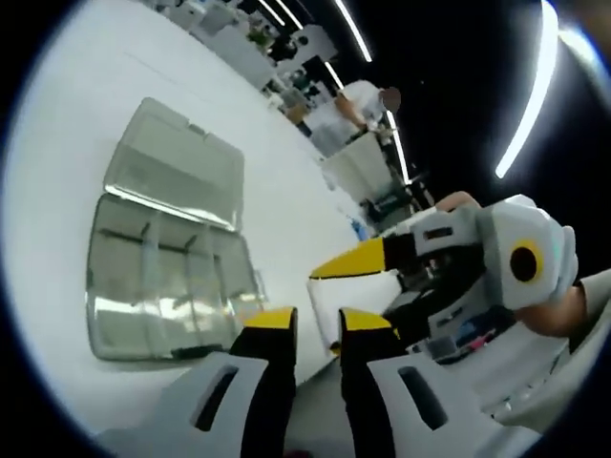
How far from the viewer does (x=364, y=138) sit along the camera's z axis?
1065 mm

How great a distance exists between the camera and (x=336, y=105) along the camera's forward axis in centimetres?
131.2

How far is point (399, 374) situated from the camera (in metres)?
0.052

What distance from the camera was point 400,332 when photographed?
11.2 cm

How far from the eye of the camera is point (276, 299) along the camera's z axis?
0.280m

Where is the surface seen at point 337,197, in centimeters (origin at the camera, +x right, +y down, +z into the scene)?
(13.1, -13.5, 111.5)

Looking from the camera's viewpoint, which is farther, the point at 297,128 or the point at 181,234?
the point at 297,128

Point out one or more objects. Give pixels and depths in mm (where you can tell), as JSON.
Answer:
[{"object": "clear plastic box", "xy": [162, 286]}, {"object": "white table", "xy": [286, 200], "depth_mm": 502}, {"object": "person", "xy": [353, 110], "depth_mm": 1274}]

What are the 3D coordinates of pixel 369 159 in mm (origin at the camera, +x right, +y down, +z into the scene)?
(373, -415, 1270)

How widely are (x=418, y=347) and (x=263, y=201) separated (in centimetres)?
252.9

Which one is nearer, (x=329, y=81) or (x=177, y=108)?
(x=177, y=108)

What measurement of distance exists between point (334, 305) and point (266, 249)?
0.671 feet

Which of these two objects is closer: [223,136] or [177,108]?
[177,108]

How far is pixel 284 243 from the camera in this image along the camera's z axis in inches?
15.21

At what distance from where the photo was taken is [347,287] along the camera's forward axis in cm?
54.2

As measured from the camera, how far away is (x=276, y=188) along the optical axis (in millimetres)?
483

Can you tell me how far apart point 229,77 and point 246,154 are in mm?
527

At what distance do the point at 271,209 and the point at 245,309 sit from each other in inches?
10.01
